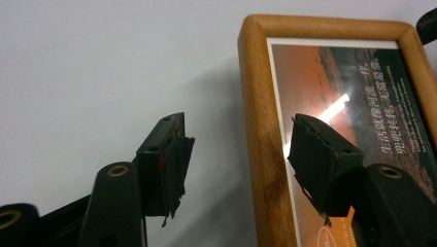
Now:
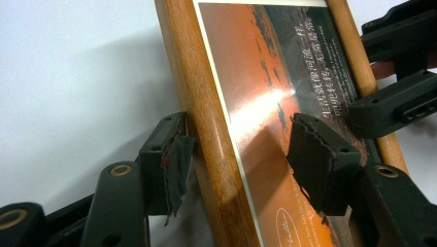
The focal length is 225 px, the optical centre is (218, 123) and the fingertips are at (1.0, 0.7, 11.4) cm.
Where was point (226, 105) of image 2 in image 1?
[283, 126]
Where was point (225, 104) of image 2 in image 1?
[283, 125]
